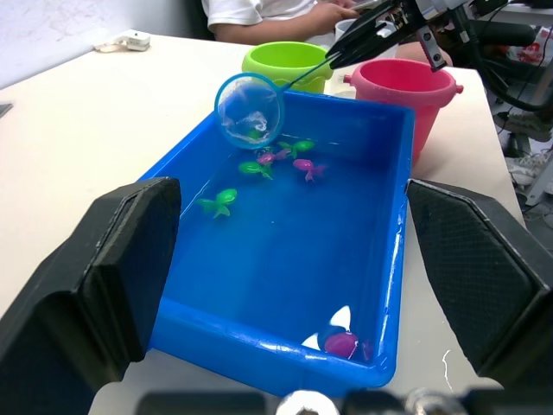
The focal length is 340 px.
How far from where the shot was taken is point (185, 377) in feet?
0.658

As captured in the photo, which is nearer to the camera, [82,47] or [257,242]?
[257,242]

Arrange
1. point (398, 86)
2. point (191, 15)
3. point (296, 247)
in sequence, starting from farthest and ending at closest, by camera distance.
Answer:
1. point (191, 15)
2. point (398, 86)
3. point (296, 247)

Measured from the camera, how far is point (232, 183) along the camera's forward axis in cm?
33.3

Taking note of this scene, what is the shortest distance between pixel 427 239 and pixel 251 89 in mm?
275

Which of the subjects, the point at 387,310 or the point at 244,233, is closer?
the point at 387,310

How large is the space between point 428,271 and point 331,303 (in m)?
0.152

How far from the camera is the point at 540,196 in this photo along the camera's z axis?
4.009 feet

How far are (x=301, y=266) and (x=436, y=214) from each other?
0.180 metres

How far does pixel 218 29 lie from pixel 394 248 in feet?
3.019

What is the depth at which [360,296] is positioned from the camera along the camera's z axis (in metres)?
0.233

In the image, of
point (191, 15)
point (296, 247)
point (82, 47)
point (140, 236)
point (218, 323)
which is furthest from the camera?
point (191, 15)

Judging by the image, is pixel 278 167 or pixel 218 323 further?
pixel 278 167

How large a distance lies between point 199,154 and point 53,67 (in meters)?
0.550

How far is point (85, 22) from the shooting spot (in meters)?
0.731

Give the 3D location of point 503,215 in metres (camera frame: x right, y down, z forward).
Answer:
(0.046, 0.002, 0.068)

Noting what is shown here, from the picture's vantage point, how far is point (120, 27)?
818mm

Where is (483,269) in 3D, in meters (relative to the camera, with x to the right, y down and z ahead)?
(0.040, 0.012, 0.065)

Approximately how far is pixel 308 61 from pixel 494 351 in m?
0.392

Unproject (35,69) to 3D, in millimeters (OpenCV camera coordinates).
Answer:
(-454, -261, 635)

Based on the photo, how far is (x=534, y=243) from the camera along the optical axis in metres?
0.062

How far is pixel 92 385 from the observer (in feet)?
0.207

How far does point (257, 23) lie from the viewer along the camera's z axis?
93.7cm
